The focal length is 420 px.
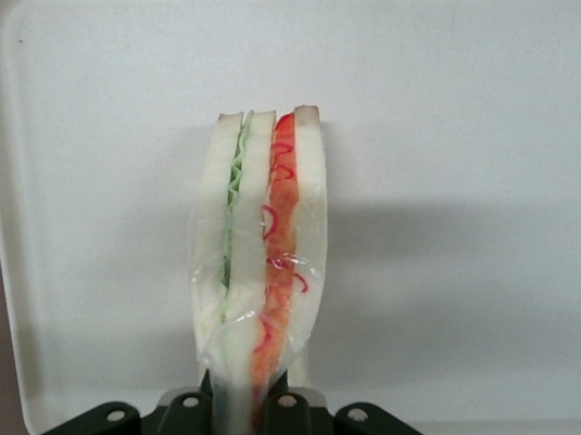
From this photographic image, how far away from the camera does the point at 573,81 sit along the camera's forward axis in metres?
0.220

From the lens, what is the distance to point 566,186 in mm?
229

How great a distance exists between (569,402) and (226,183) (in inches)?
9.76

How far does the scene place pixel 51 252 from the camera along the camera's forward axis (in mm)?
225

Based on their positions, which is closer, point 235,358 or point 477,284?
point 235,358

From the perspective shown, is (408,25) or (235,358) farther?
(408,25)

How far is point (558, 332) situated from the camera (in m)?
0.244

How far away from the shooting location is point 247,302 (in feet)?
0.463

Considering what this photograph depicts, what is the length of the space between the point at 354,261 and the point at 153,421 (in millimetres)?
144

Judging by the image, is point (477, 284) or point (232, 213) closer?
point (232, 213)

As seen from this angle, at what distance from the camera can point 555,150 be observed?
226 mm

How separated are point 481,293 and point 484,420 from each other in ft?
0.270

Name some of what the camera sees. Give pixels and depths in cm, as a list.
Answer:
- tray (476, 184): 22.7 cm
- wrapped sandwich (260, 261): 14.7 cm

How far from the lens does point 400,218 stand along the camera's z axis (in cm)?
22.9

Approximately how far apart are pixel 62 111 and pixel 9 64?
0.033 meters

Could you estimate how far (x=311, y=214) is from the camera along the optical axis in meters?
0.154

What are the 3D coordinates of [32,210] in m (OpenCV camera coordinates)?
(-0.138, -0.003, 0.221)

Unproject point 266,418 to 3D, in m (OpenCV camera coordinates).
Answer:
(-0.006, 0.053, 0.108)
